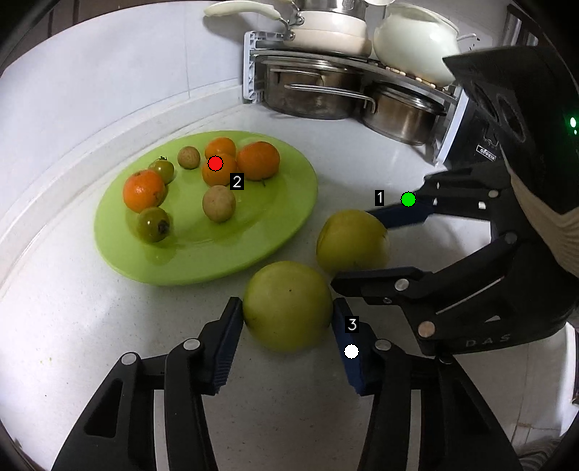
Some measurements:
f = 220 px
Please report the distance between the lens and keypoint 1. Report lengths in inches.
5.4
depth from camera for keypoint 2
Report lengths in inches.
7.3
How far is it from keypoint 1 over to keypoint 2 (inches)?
6.4
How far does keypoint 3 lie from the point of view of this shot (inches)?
3.1
